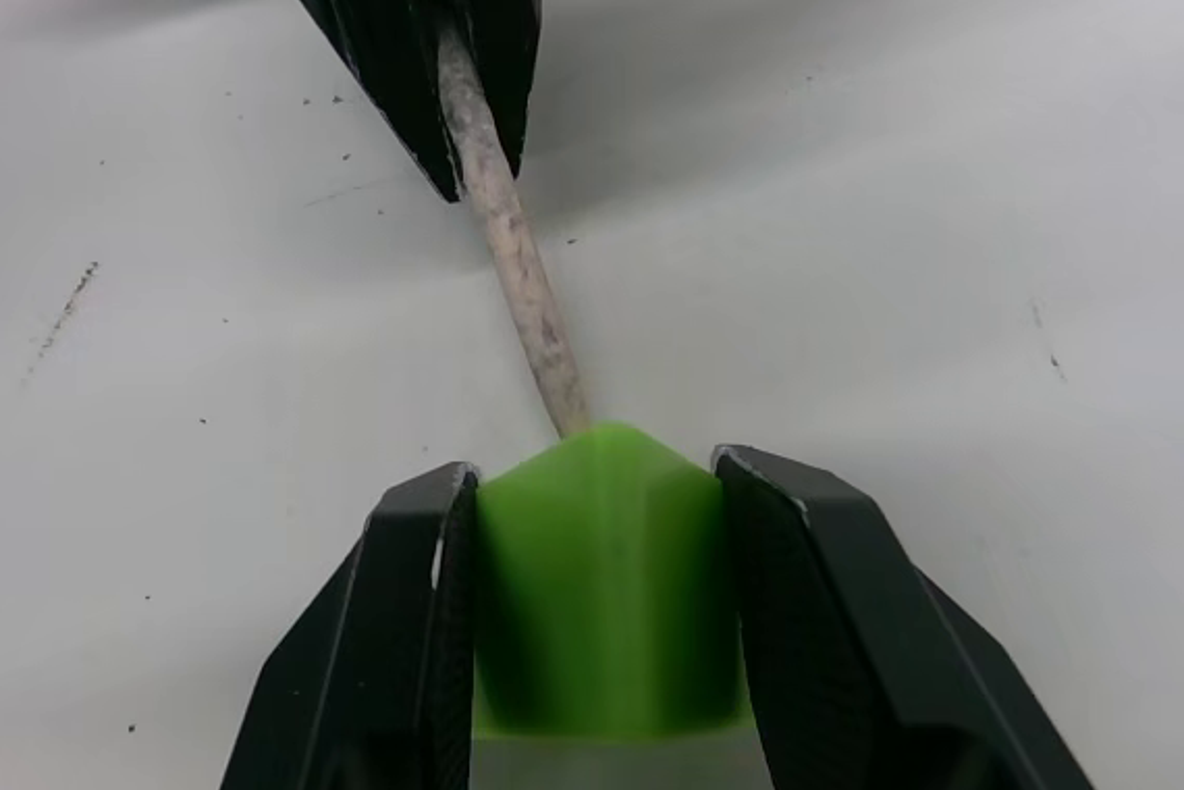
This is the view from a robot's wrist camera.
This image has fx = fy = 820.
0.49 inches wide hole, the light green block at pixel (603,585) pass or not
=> no
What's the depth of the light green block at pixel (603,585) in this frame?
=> around 3.1 inches
